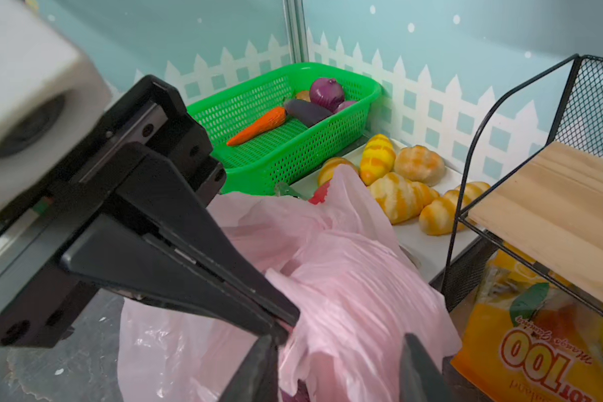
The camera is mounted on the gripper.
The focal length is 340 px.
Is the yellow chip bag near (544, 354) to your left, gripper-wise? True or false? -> False.
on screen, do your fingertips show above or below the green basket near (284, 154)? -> Below.
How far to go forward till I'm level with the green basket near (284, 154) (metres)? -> 0.413 metres.
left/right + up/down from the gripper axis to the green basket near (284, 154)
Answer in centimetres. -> Left 7.8 centimetres, down 13.3 centimetres.
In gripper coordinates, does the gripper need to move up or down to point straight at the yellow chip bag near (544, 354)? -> Down.
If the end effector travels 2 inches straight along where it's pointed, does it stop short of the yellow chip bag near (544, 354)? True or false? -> True.
